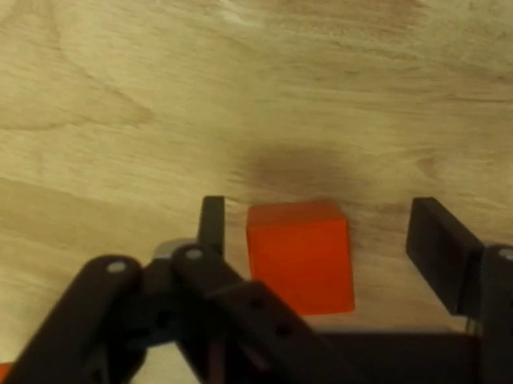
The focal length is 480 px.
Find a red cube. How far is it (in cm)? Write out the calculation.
Location: (303, 265)
Endpoints: (248, 263), (350, 254)
Apparent size = √((350 - 248)² + (263 - 254)²) = 102 px
Actual size ≈ 3.3 cm
Depth = focal length · actual size / apparent size = 480 · 3.3 / 102 = 15.5 cm
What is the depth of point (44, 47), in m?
0.179
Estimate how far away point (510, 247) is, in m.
0.123
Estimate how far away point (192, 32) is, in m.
0.174
